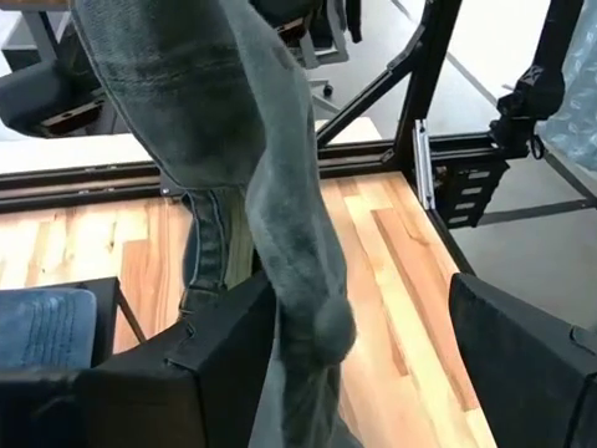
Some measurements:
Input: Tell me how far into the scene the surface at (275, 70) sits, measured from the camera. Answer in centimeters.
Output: roughly 9.0 cm
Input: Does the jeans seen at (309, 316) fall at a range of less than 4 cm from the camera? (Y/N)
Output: N
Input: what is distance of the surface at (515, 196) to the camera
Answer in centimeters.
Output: roughly 202.8 cm
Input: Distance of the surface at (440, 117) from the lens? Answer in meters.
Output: roughly 2.554 m
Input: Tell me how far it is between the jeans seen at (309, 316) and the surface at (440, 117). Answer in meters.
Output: roughly 2.723 m
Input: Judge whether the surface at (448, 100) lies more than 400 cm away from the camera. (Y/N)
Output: N
